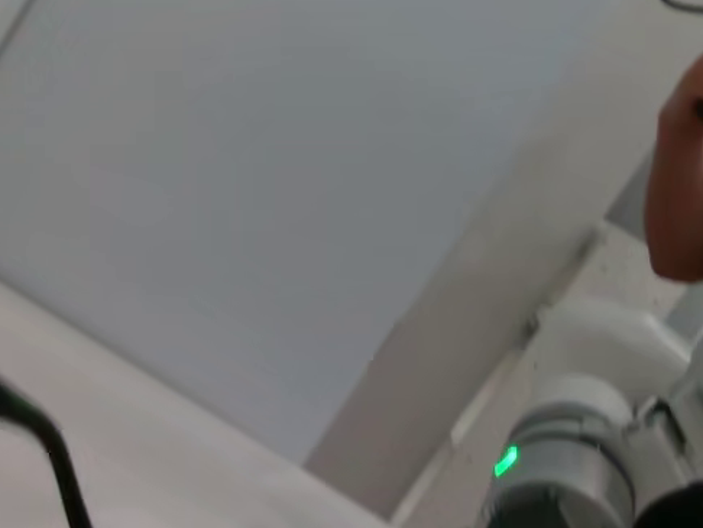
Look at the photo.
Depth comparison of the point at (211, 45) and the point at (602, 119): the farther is the point at (602, 119).
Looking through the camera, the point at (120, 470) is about 54.9 centimetres away.
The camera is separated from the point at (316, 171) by 67.1 centimetres.
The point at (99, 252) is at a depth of 69.1 centimetres.
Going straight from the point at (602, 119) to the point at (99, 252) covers 99.8 centimetres.
